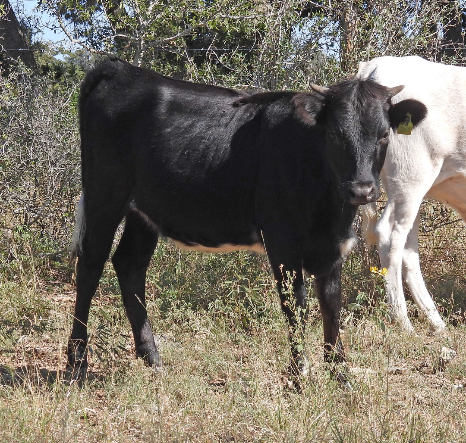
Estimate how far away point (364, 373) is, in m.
6.656
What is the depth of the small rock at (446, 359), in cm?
789.5
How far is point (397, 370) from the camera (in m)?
7.605
